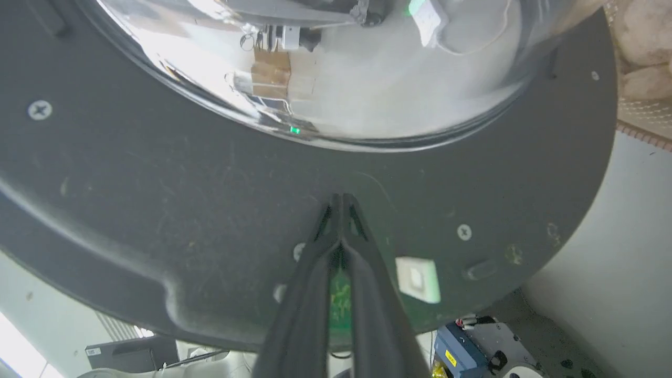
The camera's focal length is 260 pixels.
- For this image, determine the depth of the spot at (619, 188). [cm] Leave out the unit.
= 38.8
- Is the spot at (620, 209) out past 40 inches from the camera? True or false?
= False
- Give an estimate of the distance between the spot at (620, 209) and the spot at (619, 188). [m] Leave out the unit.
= 0.033
